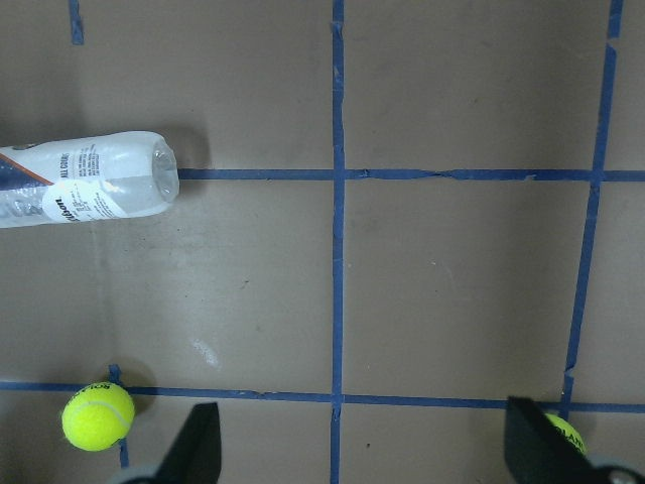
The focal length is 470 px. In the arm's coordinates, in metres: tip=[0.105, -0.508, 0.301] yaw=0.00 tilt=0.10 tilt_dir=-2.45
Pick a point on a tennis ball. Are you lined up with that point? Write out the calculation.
Tennis ball: at (97, 417)
Where the gripper would land: (360, 246)
Error right in the image ≈ -0.261 m
Error up in the image ≈ -0.162 m
Image right, in the arm's axes = (cos(yaw), sin(yaw)) = (cos(0.00), sin(0.00)) = (1.000, 0.000)
Image up, in the arm's axes = (-sin(yaw), cos(yaw)) = (0.000, 1.000)
Move = error right · image right + error up · image up = -0.261 · (1.000, 0.000) + (-0.162) · (0.000, 1.000) = (-0.261, -0.162) m
Target = tip + move = (0.105, -0.508) + (-0.261, -0.162) = (-0.156, -0.670) m
Length of the move = √((-0.261)² + (-0.162)²) = 0.307 m
Lined up (within 0.02 m)? 0.307 ≥ 0.02, so no
